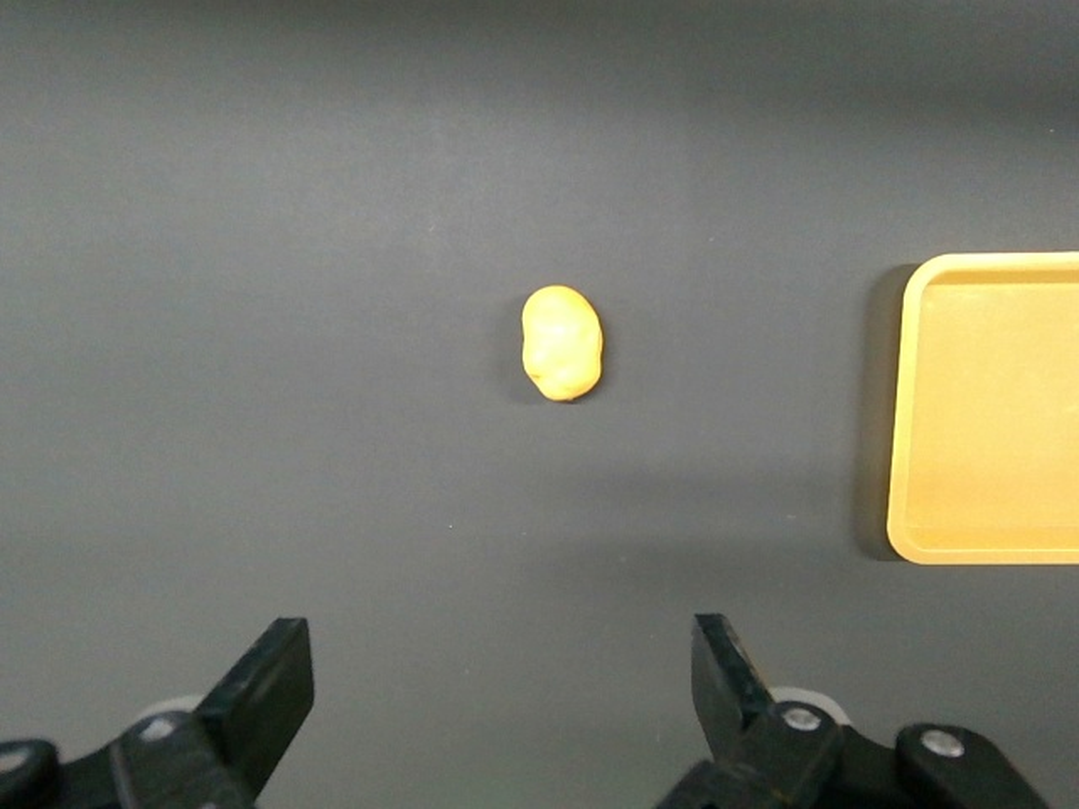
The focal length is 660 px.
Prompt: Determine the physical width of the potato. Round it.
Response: I'd estimate 6 centimetres.

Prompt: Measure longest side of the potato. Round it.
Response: Estimated 9 centimetres.

